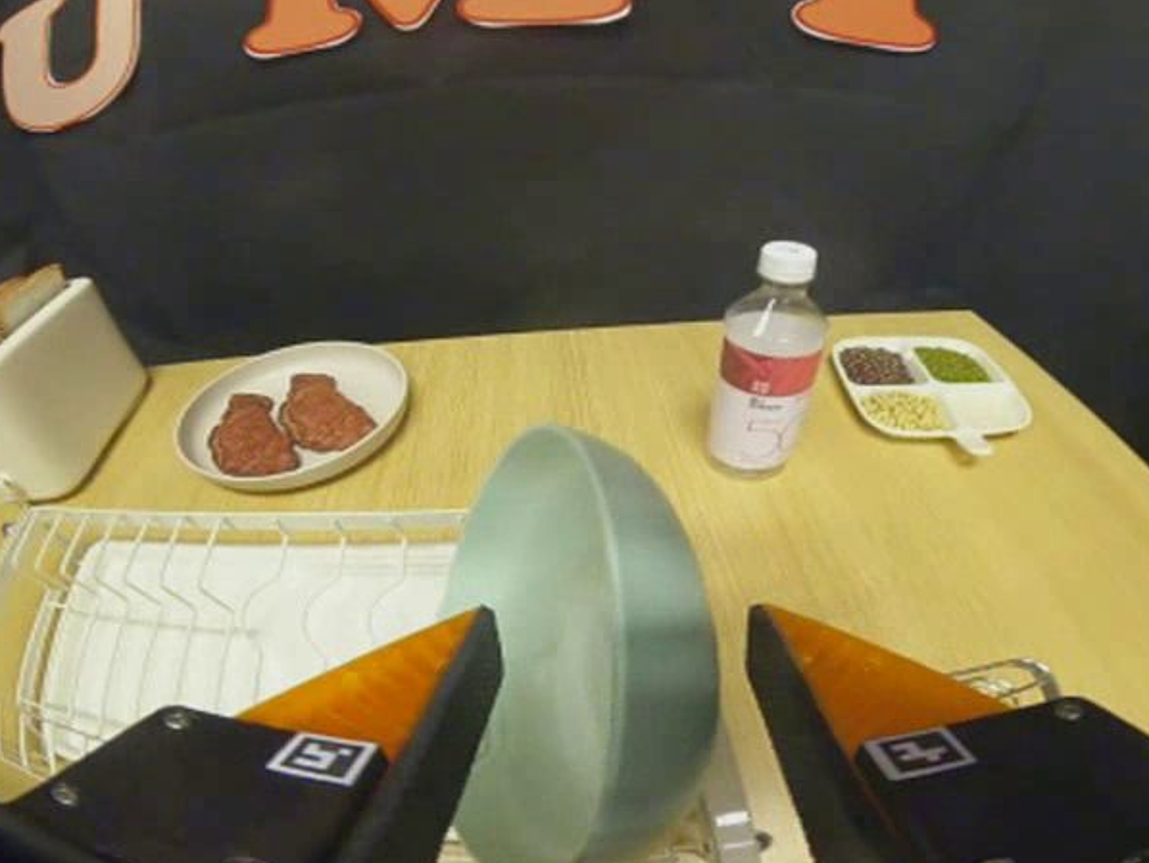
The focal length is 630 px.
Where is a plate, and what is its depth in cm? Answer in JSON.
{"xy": [369, 373], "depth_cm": 50.6}
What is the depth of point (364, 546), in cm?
36.0
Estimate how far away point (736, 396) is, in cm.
37.0
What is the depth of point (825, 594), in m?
0.328
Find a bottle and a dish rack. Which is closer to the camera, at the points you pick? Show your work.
Bottle: pixel (771, 320), depth ≈ 33.7 cm
Dish rack: pixel (156, 608), depth ≈ 30.0 cm
Compare the depths: 30.0 < 33.7
Closer: dish rack
